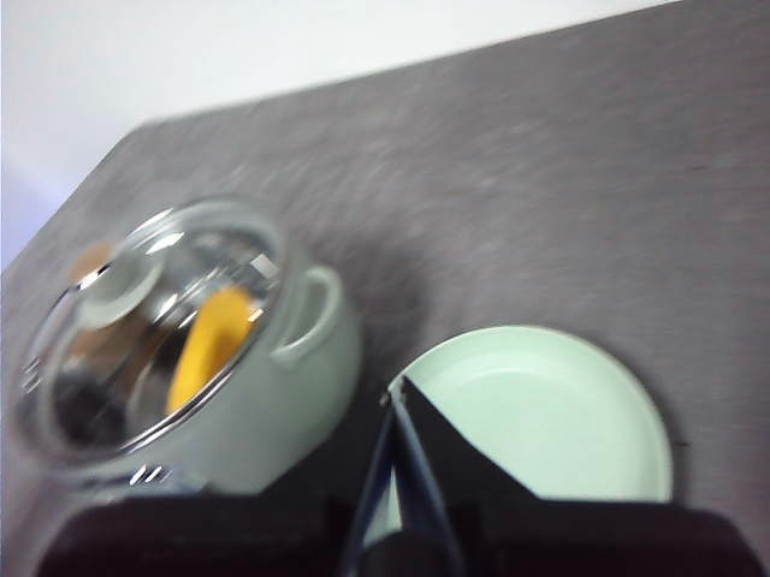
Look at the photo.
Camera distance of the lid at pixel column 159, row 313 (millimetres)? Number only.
480

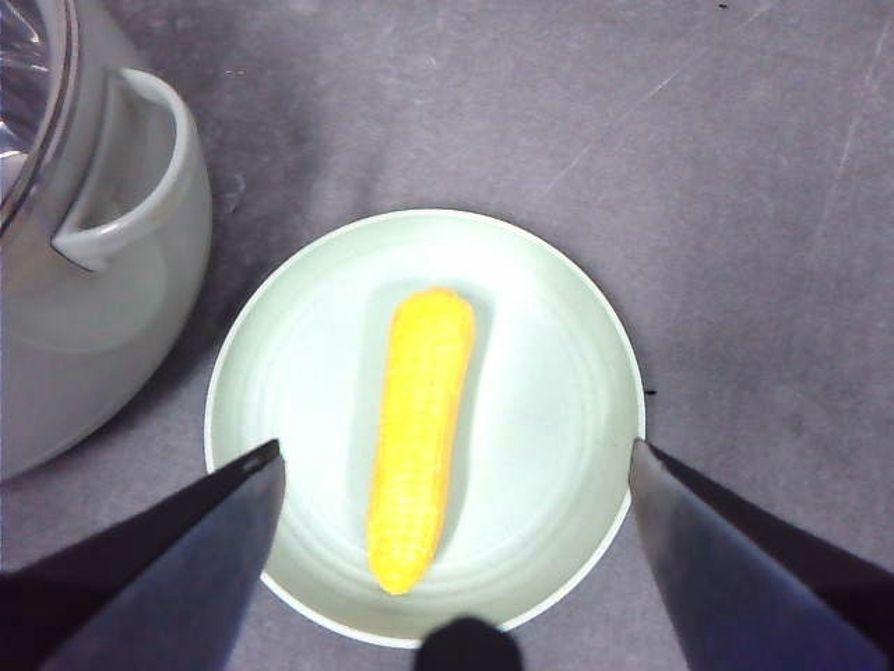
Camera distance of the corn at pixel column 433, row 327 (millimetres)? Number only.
283

